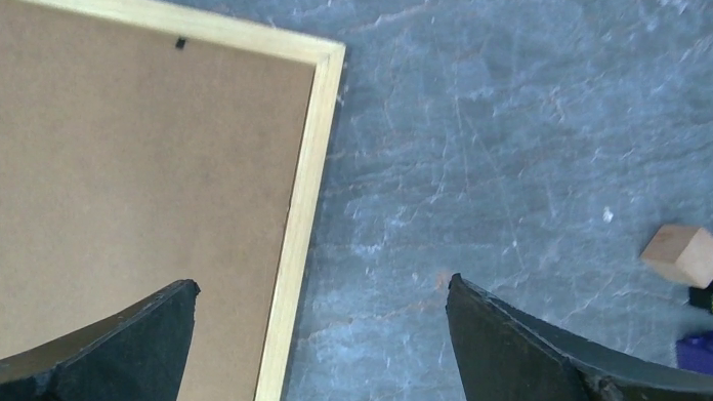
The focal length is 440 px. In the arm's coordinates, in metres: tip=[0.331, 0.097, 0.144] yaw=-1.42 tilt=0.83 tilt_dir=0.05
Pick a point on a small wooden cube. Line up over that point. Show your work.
Small wooden cube: pixel (686, 254)
Where the gripper would land: (299, 251)
Error right in the picture ≈ 0.254 m
Error up in the picture ≈ -0.004 m
Picture right, in the arm's axes = (cos(yaw), sin(yaw)) = (cos(-1.42), sin(-1.42)) = (0.150, -0.989)
Picture up, in the arm's axes = (-sin(yaw), cos(yaw)) = (0.989, 0.150)
Move = error right × picture right + error up × picture up = 0.254 × (0.150, -0.989) + (-0.004) × (0.989, 0.150) = (0.034, -0.252) m
New position = tip + move = (0.331, 0.097) + (0.034, -0.252) = (0.365, -0.155) m
Length of the move = √(0.034² + (-0.252)²) = 0.254 m
Lined up before moving (within 0.02 m)? 0.254 ≥ 0.02, so no
